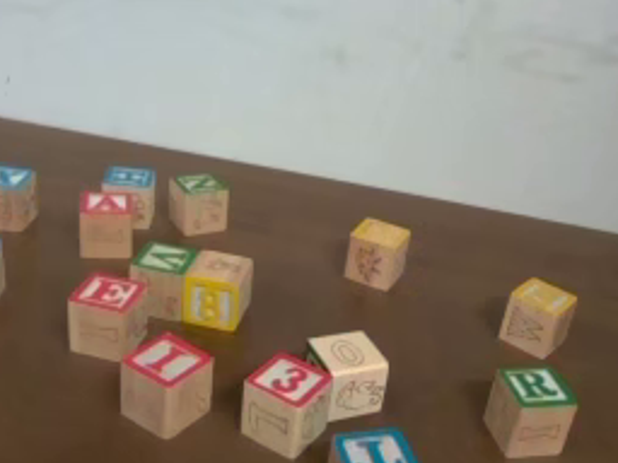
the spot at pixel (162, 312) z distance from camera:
43.4 centimetres
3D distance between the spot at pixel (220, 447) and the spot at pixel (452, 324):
17.7 centimetres
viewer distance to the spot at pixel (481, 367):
42.9 centimetres
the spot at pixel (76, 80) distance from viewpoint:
64.4 centimetres
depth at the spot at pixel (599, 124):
58.0 centimetres
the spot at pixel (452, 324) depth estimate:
46.7 centimetres
